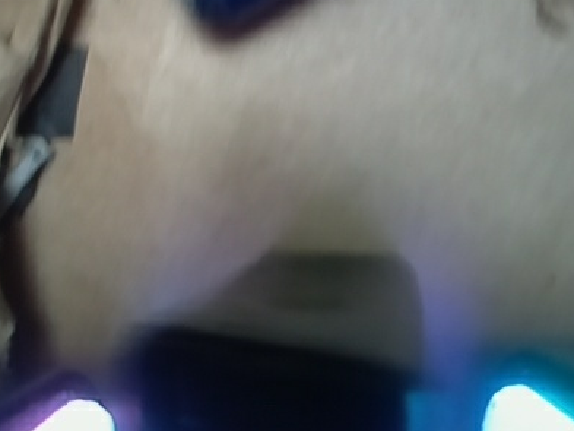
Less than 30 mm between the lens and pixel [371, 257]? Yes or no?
no
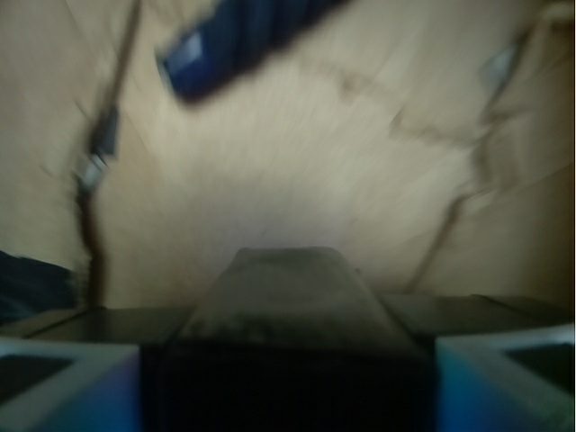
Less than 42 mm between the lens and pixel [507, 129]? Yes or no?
no
